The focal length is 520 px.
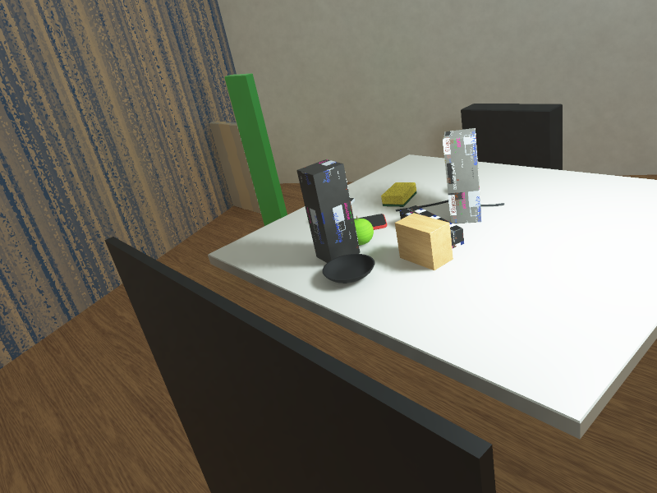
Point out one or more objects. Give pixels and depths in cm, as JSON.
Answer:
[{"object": "block", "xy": [424, 241], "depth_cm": 100.0}, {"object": "box", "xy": [462, 176], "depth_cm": 112.7}, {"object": "sponge", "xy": [399, 194], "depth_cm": 133.0}]

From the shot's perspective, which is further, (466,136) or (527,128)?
(527,128)

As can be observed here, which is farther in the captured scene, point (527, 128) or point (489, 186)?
point (527, 128)

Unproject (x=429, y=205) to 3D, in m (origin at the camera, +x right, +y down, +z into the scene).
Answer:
(0.252, -0.104, 1.298)

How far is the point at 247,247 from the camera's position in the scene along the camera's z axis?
4.234 ft

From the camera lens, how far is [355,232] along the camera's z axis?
3.674 feet

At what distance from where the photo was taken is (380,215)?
4.226 ft

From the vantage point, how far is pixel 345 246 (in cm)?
111.6

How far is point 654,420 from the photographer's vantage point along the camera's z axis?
1.69 m

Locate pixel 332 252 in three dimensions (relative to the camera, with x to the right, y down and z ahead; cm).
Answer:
(0.8, 1.3, 110.2)

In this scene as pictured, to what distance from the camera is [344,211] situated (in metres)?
1.09

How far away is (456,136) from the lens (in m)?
1.10

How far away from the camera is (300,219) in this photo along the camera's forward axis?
1.39m

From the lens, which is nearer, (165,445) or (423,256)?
(423,256)

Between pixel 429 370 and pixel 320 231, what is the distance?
1.23 metres

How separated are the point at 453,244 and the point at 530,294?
0.751 feet

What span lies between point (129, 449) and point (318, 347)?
0.89 metres

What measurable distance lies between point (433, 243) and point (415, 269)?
0.07m
